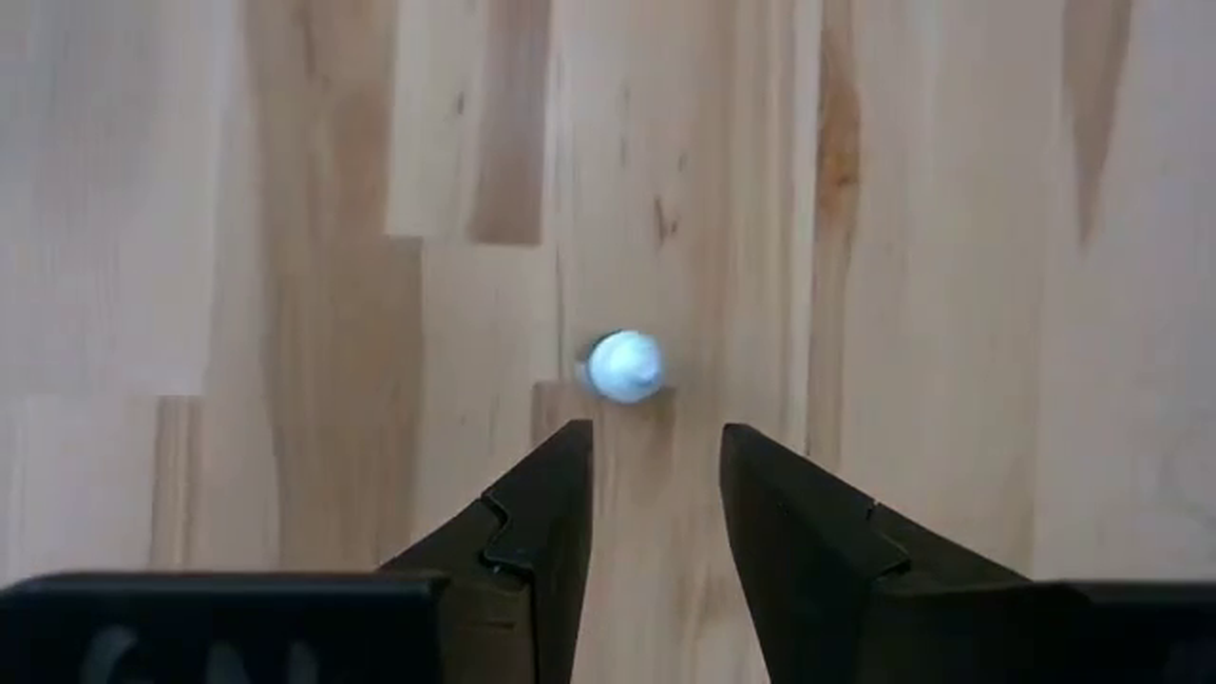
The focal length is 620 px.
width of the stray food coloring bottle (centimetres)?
2.4
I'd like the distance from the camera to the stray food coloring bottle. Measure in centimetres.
17.6
